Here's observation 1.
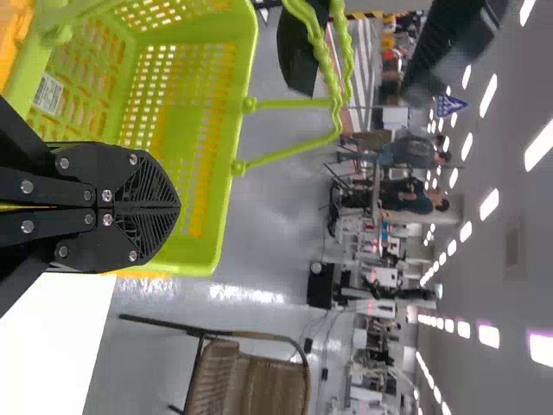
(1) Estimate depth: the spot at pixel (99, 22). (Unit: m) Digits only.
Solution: 0.44
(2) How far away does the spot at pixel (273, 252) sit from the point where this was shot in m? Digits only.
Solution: 3.17
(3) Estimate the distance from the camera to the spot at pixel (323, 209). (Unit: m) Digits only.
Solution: 4.94
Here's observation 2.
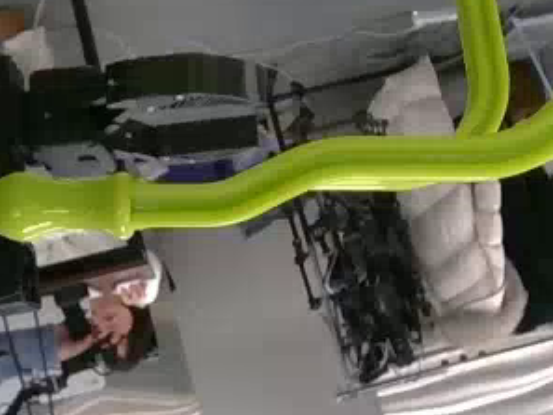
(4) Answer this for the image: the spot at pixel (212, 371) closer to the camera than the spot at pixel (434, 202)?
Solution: no
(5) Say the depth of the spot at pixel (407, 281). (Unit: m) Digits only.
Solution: 3.41
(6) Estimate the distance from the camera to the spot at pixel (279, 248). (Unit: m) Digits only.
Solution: 4.84
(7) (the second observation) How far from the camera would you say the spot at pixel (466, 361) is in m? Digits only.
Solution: 3.80
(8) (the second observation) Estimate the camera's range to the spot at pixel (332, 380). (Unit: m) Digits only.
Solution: 4.63
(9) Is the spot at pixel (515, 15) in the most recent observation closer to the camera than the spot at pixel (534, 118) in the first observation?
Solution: yes
